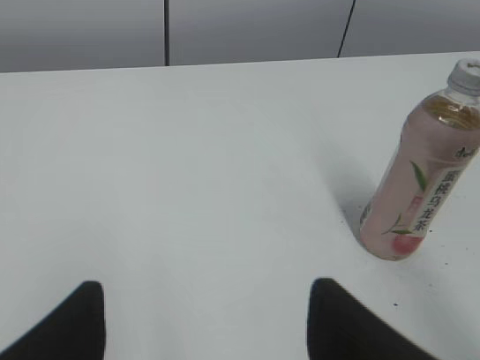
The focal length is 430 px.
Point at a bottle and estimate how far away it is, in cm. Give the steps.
Position in the image: (419, 192)
Edge pixels: (399, 140), (458, 178)
Size in pixels = sqrt((458 - 399)**2 + (178 - 140)**2) = 70 px
Actual size ~ 6.0 cm
Depth = focal length * actual size / size in pixels = 430 * 6.0 / 70 = 36.9 cm
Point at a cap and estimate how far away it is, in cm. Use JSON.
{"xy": [466, 76], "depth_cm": 34.1}
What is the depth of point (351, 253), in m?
0.463
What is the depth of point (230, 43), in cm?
81.6
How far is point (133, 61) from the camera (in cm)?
81.1
